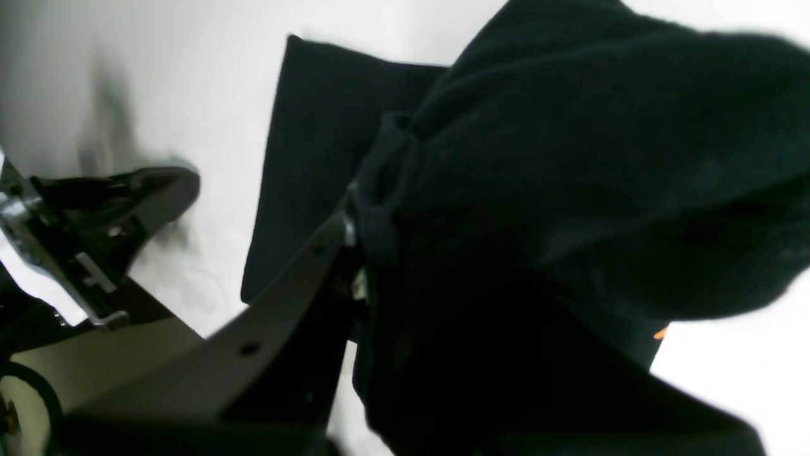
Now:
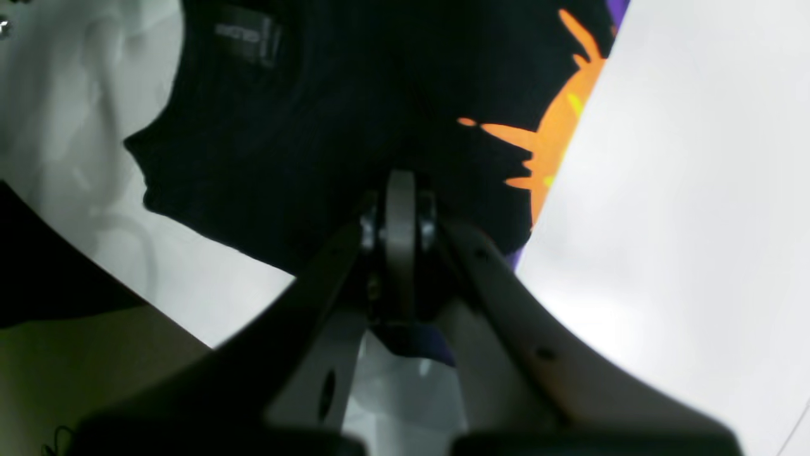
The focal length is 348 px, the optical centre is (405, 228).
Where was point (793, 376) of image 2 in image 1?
out of view
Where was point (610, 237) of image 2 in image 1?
[686, 345]
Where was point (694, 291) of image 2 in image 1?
[776, 408]
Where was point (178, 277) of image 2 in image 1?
hidden
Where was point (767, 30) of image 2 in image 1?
out of view
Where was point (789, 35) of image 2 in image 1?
out of view
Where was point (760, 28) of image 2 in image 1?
out of view
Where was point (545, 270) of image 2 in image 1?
hidden
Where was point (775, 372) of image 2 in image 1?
out of view
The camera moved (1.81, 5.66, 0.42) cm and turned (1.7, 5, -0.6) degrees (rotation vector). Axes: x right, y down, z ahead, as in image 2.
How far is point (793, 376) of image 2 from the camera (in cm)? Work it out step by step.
Same point in image 1: out of view, so can't triangulate
Depth by eye ≈ 14.5 cm
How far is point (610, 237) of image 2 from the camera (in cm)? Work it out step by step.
Same point in image 1: (686, 345)
Lens distortion: small
Without the rotation = (686, 345) rotated by (-1.7, -5, 0.6) degrees = (640, 351)
Shift in y = 351 − 237 = 114 px
Pixels from centre = 351 − 228 = 123 px
Depth = (focal length × move down − pixels from centre × move ahead) ÷ shift = (348 × 5.66 − 123 × 0.42) ÷ 114 = (1969.68 − 51.66) ÷ 114 = 1918.02 ÷ 114 = 16.8 cm
